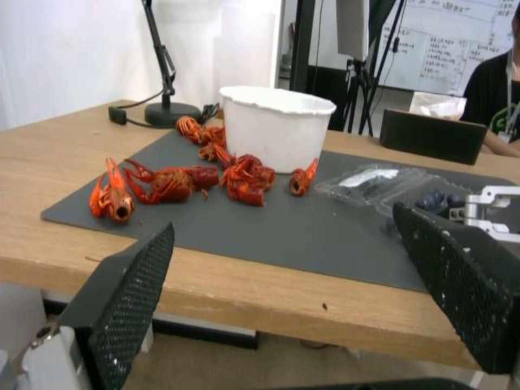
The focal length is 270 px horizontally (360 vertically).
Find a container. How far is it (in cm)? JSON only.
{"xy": [279, 126], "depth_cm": 42.9}
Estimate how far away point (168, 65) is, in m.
0.710
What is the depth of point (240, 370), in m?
1.078
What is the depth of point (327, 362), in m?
1.142
